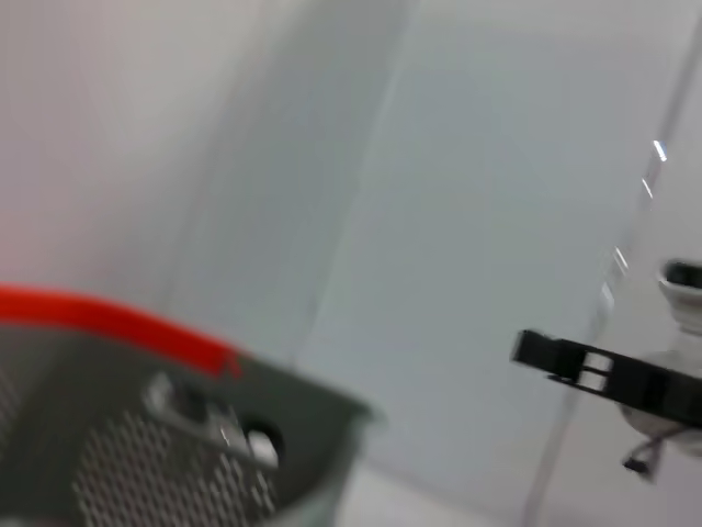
[request] distance pixel (650, 327) and pixel (99, 425)
Measure in m. Round it.
[reply] ~0.67 m
[request] pixel (394, 504) vs pixel (99, 425), which is further away
[reply] Pixel (394, 504)
[request] How far is pixel (179, 93) from me, looking through this camera in m? Round it.
[reply] ~0.57 m
[request] Does pixel (201, 345) or pixel (551, 169) sit farther from the camera?
[reply] Pixel (551, 169)
[request] does the camera sit more than 1 m from pixel (650, 327)
Answer yes or no.
[reply] No
[request] Measure pixel (179, 93) to pixel (551, 169), straight line. Measure in m. Round it.
[reply] ~0.54 m
[request] Give me the range from the camera to pixel (350, 47). Measure in m. Round it.
[reply] ~0.84 m
